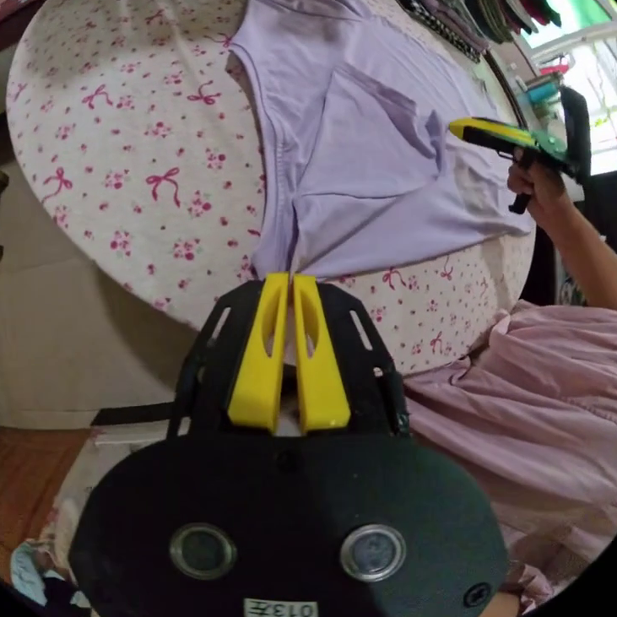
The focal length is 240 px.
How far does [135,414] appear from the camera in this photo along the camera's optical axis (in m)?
0.807

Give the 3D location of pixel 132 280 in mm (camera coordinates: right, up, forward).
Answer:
(-133, 18, 149)

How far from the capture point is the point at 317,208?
19.8cm

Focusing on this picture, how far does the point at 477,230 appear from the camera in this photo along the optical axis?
0.322 metres

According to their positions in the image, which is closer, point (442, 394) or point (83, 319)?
point (442, 394)

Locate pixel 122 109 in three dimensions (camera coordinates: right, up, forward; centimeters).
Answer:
(-16.3, 17.0, 11.7)

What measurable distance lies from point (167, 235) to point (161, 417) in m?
1.003

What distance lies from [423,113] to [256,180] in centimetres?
30.1

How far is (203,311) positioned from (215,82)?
0.217 m

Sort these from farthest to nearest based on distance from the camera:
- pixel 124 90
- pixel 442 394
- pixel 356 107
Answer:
pixel 442 394, pixel 356 107, pixel 124 90

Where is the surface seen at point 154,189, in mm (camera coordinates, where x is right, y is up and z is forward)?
(-121, 91, 145)

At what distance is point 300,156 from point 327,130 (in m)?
0.049

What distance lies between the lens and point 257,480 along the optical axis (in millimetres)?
47

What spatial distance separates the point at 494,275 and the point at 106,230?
566mm

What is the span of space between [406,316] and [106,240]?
306 mm

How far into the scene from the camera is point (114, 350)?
0.805m

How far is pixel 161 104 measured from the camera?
5.19 inches

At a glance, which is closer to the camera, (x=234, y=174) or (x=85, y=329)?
(x=234, y=174)

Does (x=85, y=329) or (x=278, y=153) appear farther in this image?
(x=85, y=329)

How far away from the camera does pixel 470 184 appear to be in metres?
0.313

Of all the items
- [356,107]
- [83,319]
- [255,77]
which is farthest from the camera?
[83,319]

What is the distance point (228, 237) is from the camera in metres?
0.176

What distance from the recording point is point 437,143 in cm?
26.1
